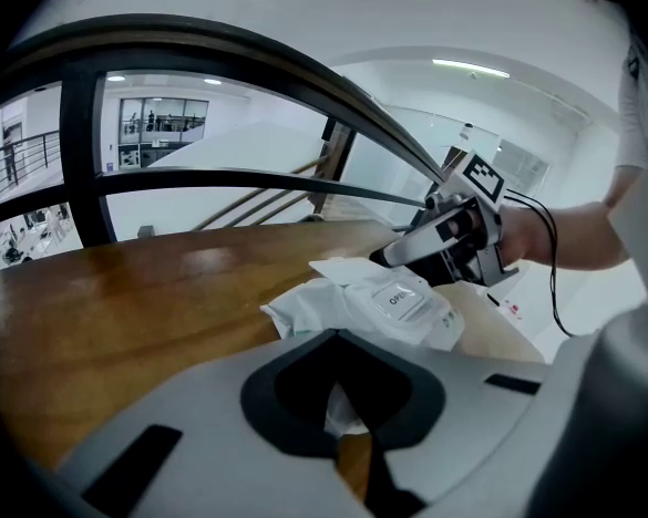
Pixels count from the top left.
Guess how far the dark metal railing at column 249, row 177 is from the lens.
28.0cm

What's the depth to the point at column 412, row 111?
239.5cm

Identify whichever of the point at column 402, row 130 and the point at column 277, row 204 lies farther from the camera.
the point at column 277, row 204

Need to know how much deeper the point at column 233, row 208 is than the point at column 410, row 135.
120.5cm

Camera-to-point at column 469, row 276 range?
17.7cm

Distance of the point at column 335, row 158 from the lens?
190.3cm

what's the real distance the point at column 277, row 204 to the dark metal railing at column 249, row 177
179.4cm

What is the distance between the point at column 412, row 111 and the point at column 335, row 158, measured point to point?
243.7cm

